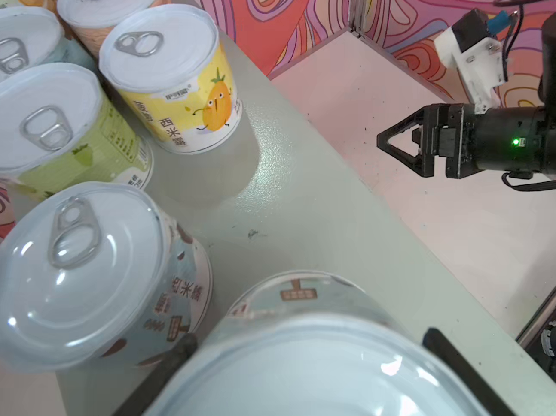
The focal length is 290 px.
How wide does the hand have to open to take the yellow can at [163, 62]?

6.8 cm

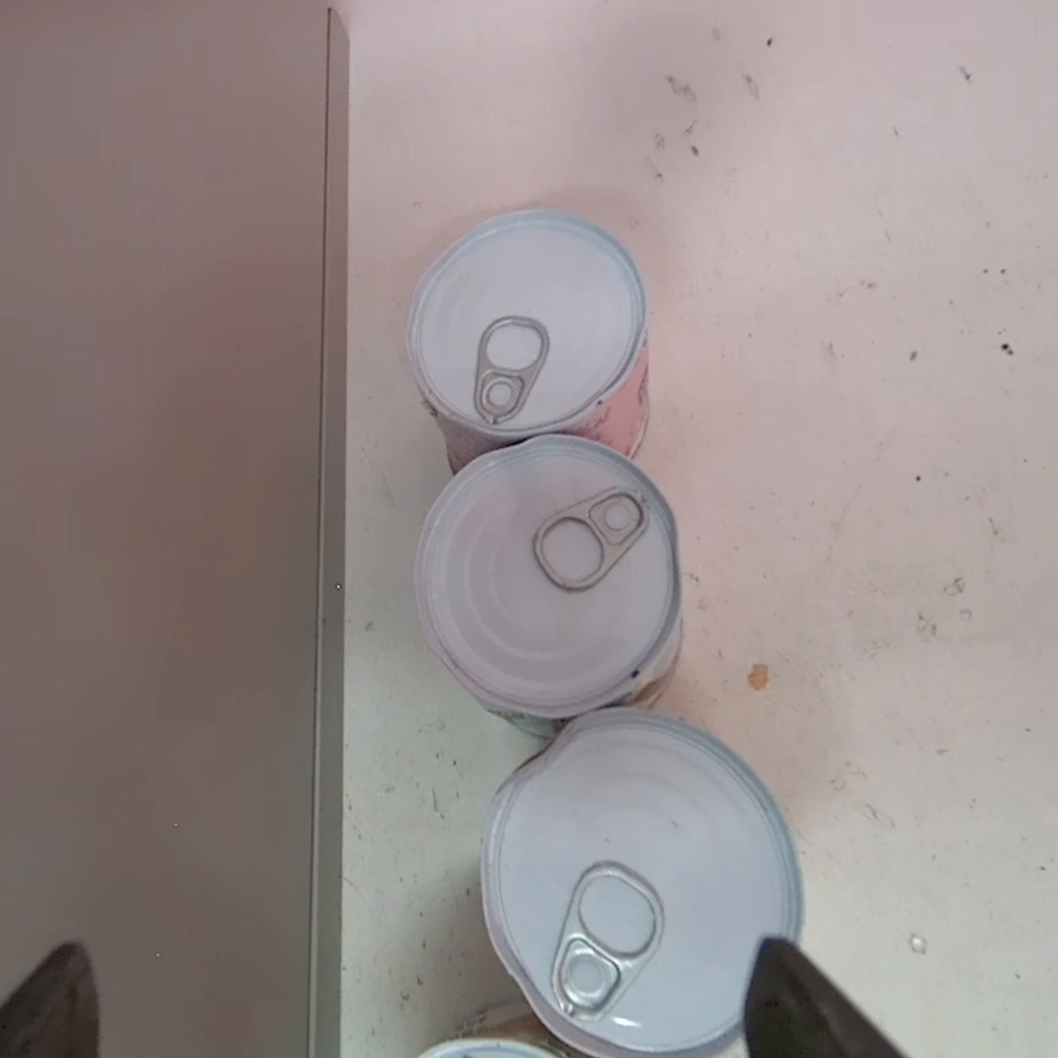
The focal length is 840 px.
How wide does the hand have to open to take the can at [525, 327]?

7.5 cm

